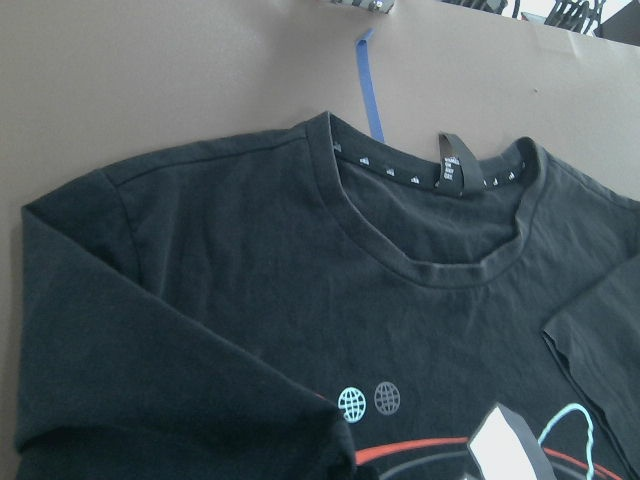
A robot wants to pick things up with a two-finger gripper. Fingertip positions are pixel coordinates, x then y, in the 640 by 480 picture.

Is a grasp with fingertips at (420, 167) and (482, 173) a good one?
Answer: Yes

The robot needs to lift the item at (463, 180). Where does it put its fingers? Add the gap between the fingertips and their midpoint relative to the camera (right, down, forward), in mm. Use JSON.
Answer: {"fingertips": [[414, 165], [489, 175]], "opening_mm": 69, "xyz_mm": [98, -53, 342]}

